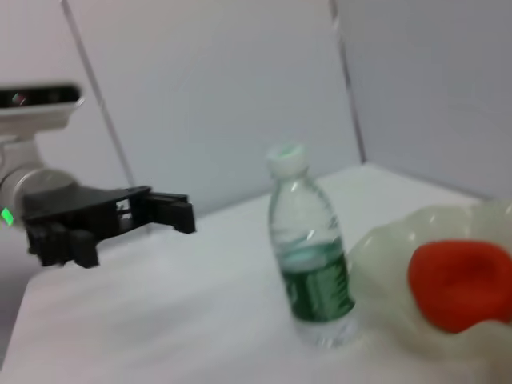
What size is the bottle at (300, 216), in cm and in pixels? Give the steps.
True size ≈ 18.2 cm
Edge pixels: (285, 145), (329, 346)
Size in the image = √((329 − 285)² + (346 − 145)²) = 206 px
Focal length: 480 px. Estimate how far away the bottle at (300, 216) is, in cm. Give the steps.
Depth = focal length × true size / size in the image = 480 × 18.2 / 206 = 42.4 cm
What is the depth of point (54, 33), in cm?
70.2
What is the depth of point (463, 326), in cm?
37.6
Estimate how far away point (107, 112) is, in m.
0.75
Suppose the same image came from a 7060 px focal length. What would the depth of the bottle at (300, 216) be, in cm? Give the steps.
Depth = focal length × true size / size in the image = 7060 × 18.2 / 206 = 623.7 cm
